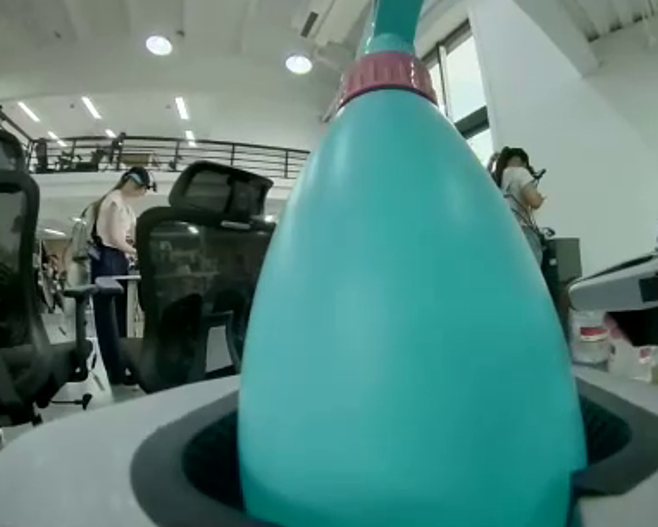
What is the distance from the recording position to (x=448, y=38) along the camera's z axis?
3.094m

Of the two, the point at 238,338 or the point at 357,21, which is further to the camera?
the point at 357,21

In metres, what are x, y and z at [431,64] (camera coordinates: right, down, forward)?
(1.558, -3.505, 3.554)

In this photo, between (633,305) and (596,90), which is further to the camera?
(596,90)

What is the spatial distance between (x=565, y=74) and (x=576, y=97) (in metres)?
0.279

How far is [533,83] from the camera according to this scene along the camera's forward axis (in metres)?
1.696

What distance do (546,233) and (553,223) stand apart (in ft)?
1.642

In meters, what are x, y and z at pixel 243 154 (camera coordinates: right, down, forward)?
(-1.924, -2.292, 5.526)

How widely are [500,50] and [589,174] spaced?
187.3cm

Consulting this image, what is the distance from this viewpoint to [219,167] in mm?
775

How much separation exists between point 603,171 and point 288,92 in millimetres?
6127

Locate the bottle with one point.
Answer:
(412, 374)

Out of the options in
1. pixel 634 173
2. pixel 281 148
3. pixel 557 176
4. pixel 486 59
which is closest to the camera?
pixel 634 173

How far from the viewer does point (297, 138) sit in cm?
584.6

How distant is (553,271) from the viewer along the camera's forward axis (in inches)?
49.42

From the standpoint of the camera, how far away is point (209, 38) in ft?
13.288

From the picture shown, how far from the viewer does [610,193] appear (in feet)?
3.976

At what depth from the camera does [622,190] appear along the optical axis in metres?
1.113
